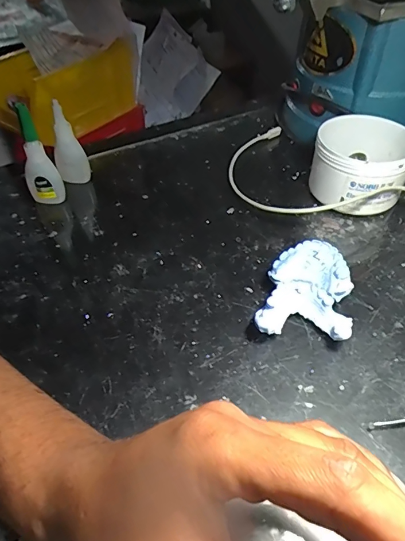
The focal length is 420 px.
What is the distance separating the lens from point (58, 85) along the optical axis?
0.49m

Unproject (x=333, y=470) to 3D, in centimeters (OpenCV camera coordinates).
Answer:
(4.0, 6.0, 12.7)

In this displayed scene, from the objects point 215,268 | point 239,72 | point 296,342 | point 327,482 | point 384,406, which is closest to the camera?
point 327,482

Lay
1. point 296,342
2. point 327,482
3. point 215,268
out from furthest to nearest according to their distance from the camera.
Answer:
point 215,268
point 296,342
point 327,482

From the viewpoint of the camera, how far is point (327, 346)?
12.30 inches

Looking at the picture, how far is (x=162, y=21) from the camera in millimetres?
716

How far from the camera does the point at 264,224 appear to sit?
40.8 centimetres

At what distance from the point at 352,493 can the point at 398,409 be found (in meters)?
0.18

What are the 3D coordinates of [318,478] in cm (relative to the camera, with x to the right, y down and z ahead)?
(3.5, 6.3, 12.7)

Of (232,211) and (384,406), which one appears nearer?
(384,406)

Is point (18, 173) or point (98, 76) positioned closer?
point (18, 173)

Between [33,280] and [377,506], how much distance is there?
1.029 feet

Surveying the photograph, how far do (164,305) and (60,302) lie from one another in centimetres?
8.6

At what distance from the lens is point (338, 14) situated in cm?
40.2

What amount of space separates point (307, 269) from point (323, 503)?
238mm

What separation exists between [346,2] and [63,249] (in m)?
0.35

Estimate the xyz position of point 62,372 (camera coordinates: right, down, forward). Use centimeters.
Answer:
(-9.9, 7.2, 29.6)

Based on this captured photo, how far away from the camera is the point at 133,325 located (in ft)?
1.07

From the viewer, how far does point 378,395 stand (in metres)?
0.28

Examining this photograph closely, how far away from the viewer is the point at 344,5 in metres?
0.40

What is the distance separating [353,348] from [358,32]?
0.30 meters

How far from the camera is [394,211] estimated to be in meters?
0.42

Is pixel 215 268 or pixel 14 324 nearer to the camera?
pixel 14 324
